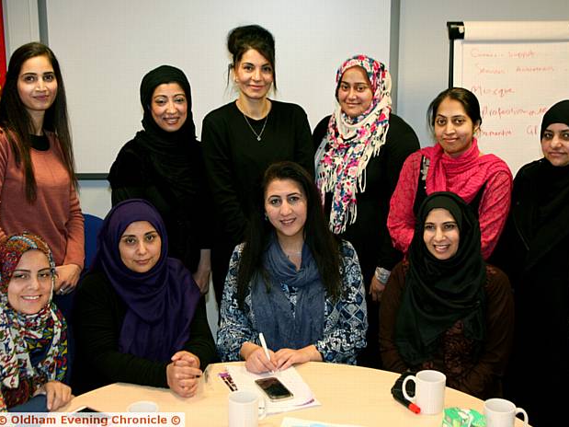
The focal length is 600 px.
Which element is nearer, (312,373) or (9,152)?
(312,373)

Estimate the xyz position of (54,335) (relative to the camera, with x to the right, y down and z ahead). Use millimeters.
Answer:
(-752, 398, 1969)

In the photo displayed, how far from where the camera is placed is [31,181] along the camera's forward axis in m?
2.26

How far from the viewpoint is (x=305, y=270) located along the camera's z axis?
2.19 metres

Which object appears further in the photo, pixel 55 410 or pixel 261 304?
pixel 261 304

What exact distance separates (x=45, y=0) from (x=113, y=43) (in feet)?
1.43

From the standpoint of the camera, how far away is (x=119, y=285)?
2.09 meters

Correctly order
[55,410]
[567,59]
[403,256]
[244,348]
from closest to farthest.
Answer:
[55,410] → [244,348] → [403,256] → [567,59]

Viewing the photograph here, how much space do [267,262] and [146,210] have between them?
48 cm

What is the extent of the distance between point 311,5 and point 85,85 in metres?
1.34

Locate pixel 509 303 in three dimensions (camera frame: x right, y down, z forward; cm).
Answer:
(82, 32, 217)

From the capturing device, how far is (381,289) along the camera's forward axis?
260 centimetres

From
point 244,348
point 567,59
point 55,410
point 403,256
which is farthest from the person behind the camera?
point 567,59

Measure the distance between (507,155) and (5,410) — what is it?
2.74 m

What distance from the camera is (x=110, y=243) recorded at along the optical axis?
2.15 m

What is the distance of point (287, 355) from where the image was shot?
6.10ft

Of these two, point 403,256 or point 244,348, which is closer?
point 244,348

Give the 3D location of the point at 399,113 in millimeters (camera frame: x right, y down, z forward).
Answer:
(659, -572, 3442)

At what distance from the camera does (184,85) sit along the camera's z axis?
2.57m

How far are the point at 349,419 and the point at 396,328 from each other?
70 cm

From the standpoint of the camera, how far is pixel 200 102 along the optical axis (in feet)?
11.2

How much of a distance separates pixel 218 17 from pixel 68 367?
2072 millimetres

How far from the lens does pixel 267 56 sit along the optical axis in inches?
102
